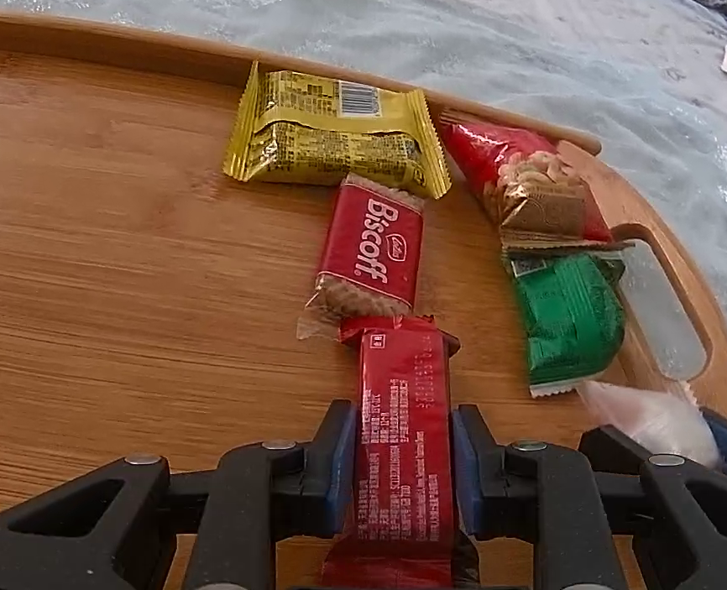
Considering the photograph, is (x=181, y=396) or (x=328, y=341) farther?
(x=328, y=341)

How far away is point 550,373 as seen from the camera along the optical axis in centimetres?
20.7

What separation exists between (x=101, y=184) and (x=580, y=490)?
0.628ft

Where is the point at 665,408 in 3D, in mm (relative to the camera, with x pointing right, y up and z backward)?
(90, -35, -172)

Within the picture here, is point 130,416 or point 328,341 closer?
point 130,416

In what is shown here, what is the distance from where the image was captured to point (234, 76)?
0.897 feet

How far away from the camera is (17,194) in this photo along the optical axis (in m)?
0.195

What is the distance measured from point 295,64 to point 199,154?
2.83 inches

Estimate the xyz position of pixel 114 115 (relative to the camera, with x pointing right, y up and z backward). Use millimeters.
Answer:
(-104, 73, -238)

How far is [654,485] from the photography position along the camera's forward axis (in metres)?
0.087

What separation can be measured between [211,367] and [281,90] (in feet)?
0.443

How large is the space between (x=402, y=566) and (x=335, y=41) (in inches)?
12.18

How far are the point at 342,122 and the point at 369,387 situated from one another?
0.442ft

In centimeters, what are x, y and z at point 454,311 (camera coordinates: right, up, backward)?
(3.3, -0.6, -22.5)

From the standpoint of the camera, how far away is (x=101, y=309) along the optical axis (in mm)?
179

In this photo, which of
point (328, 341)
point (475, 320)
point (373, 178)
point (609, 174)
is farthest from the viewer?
point (609, 174)

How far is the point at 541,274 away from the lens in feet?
0.762

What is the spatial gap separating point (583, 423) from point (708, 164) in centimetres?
30.5

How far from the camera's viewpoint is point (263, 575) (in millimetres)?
67

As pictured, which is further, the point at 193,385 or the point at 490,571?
the point at 193,385

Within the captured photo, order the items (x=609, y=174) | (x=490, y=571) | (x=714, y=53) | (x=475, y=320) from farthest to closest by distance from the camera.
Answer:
(x=714, y=53) → (x=609, y=174) → (x=475, y=320) → (x=490, y=571)

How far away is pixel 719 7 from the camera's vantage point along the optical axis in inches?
43.75

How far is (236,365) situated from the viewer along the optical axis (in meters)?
0.182
